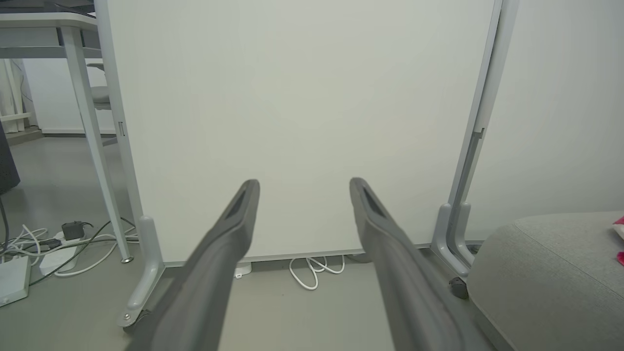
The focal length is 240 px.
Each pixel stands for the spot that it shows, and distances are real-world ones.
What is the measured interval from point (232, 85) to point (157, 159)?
283 mm

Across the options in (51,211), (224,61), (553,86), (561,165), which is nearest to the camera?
(224,61)

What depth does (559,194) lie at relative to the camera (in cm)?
87.7

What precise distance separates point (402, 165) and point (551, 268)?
409mm

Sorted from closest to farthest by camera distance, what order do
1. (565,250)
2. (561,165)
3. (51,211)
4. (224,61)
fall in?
(565,250) → (224,61) → (561,165) → (51,211)

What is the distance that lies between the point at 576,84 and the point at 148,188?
1.347 meters

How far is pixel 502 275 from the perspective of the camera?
0.508 metres

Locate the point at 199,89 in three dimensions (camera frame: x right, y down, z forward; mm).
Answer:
(-280, -194, 583)

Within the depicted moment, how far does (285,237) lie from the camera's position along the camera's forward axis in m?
0.762

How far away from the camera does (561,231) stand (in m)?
0.467

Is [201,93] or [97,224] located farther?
[97,224]

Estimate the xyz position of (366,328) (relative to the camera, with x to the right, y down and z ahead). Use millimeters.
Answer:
(145, 434, 629)

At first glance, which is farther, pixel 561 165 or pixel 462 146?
pixel 561 165

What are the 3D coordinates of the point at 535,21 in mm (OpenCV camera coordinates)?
(632, -415, 637)

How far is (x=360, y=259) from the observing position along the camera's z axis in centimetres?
87.2

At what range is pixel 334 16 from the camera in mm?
574

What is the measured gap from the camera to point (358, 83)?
63.6cm

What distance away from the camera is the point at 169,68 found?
558 millimetres

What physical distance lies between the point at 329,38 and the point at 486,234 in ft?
2.981

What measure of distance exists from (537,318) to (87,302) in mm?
1119

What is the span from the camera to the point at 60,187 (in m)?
1.384

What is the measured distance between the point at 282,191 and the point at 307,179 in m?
0.083

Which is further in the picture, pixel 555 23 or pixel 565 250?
pixel 555 23
